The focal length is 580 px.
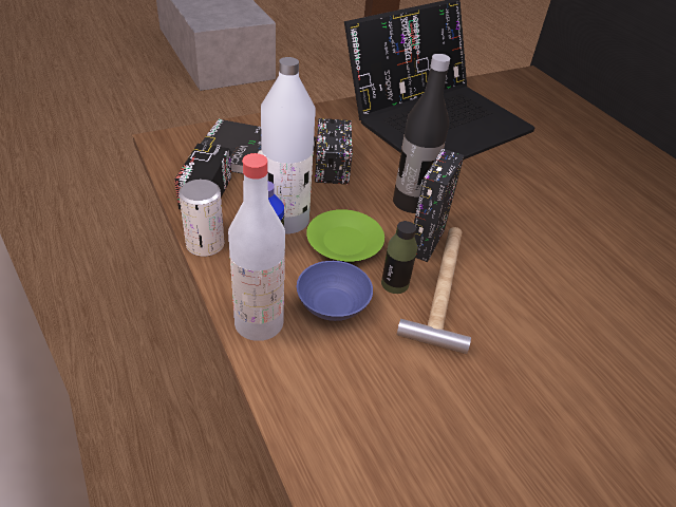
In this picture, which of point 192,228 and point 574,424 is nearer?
point 574,424

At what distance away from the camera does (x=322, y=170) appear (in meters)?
1.164

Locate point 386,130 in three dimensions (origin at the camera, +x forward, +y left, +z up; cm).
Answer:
(133.3, -11.1, 28.3)

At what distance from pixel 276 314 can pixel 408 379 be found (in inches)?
8.52

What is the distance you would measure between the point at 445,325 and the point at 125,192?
1878 millimetres

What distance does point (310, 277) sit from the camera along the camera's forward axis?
949mm

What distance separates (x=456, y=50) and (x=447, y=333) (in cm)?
88.4

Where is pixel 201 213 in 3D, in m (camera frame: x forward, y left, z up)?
(0.933, 0.220, 0.064)

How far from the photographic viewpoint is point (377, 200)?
3.797ft

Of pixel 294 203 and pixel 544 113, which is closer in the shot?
pixel 294 203

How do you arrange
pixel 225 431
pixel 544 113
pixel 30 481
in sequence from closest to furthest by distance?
pixel 30 481 → pixel 544 113 → pixel 225 431

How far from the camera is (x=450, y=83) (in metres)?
1.492

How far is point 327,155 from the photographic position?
114.0cm

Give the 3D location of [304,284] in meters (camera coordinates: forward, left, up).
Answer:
(0.938, 0.054, -0.050)

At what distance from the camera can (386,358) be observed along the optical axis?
34.36 inches

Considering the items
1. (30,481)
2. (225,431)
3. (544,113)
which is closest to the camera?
(30,481)

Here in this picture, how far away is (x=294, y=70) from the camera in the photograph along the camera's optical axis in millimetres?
879

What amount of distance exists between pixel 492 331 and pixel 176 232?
57.3 centimetres

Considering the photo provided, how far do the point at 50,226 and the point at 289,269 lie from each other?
64.05 inches

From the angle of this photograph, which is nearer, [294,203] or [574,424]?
[574,424]

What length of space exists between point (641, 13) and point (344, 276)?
991mm

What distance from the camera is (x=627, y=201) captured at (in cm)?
122.1

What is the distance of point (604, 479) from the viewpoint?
75.7 cm
